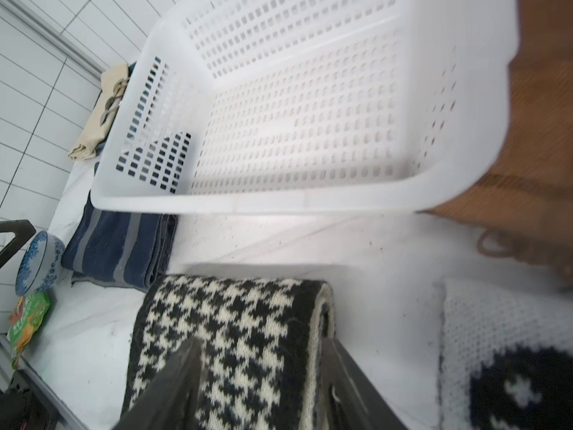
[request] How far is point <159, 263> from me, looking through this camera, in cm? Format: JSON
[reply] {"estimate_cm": 30.3}
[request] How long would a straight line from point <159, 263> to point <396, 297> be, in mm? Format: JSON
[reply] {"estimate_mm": 275}
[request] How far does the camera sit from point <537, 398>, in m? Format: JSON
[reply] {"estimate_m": 0.116}
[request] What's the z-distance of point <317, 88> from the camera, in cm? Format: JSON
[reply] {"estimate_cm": 29.2}
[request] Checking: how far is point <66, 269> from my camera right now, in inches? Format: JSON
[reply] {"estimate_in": 17.8}
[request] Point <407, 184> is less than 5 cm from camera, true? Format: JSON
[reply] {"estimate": false}
